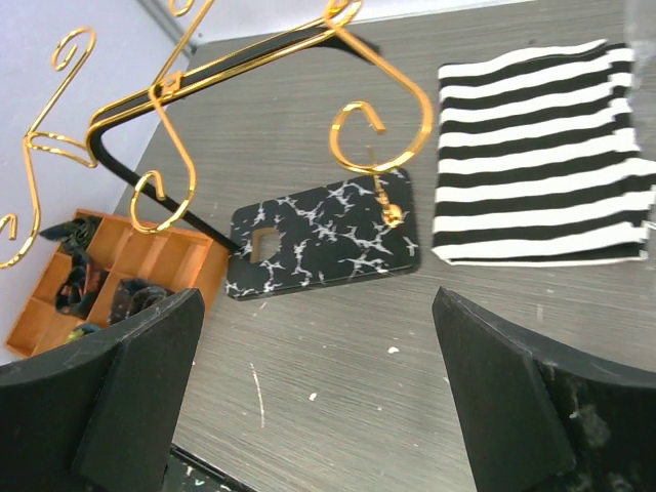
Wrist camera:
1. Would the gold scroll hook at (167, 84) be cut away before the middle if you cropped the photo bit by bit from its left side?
yes
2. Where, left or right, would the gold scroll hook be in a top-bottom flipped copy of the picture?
left
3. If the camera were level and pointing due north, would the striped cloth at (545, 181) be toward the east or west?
east
